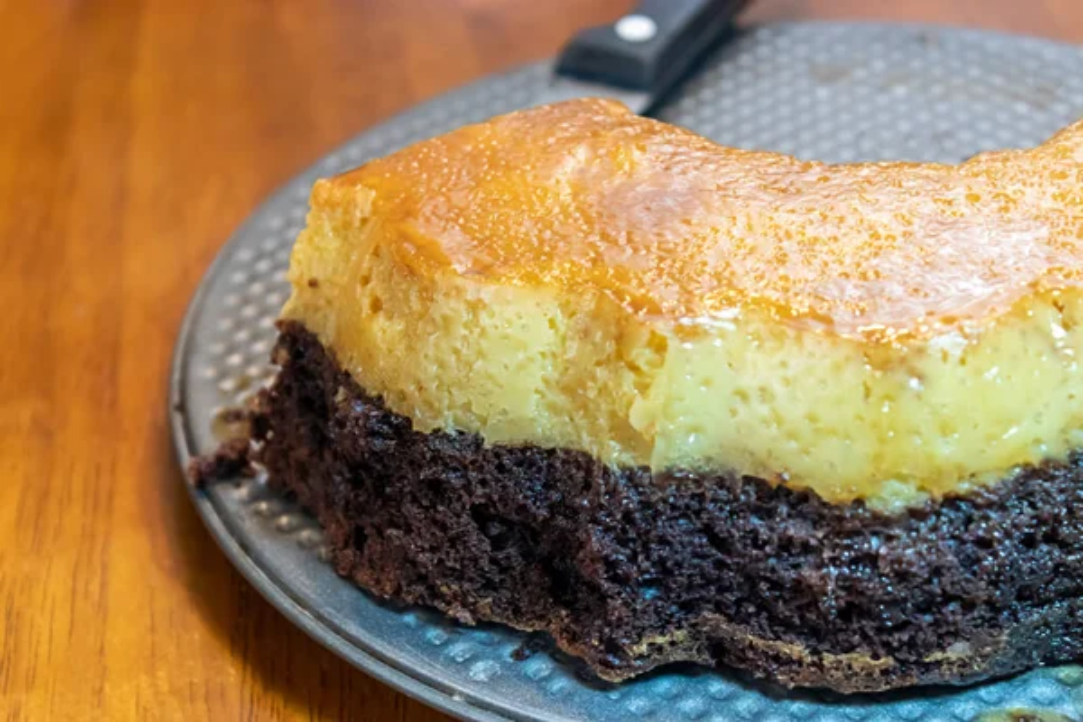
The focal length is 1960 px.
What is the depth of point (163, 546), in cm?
48.3
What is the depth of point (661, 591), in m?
0.414
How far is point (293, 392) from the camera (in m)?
0.460
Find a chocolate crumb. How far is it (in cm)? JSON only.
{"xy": [222, 462], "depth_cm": 47.2}
